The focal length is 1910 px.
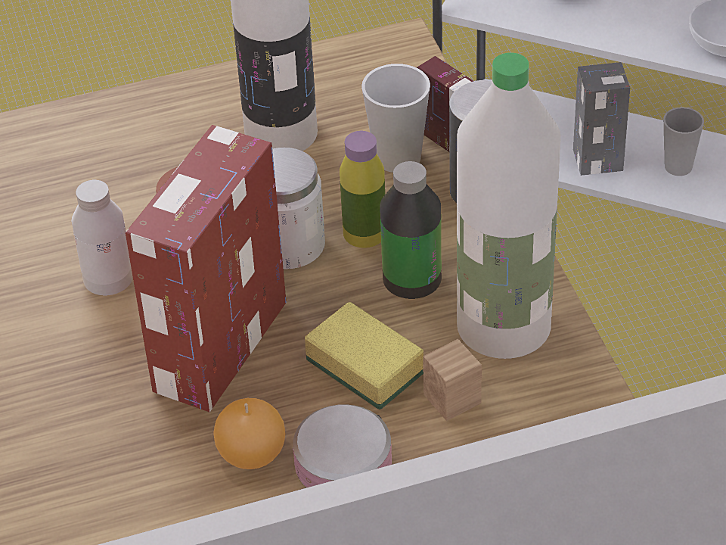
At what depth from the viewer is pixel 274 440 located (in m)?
1.65

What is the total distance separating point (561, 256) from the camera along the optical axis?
10.285 feet

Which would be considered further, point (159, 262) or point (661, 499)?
point (159, 262)

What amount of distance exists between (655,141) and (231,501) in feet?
5.96

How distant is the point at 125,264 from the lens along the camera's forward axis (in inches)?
71.67

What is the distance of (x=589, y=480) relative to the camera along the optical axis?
1.27m

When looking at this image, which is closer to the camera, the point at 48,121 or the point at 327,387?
the point at 327,387

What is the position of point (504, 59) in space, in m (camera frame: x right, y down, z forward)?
(0.117, -0.175, 1.571)

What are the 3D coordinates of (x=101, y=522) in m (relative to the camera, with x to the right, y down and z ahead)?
(-0.224, 0.215, 1.640)

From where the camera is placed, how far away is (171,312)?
1645 millimetres

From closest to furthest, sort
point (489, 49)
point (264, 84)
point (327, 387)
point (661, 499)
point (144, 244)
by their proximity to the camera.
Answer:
point (661, 499) < point (144, 244) < point (327, 387) < point (264, 84) < point (489, 49)

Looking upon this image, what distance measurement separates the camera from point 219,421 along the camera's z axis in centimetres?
165.3

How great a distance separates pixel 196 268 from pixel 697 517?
19.32 inches

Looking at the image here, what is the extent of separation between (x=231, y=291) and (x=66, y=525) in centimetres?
24.8

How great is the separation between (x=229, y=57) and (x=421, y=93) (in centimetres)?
166.1

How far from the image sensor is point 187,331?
65.08 inches

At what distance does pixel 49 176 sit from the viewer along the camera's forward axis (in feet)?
6.41
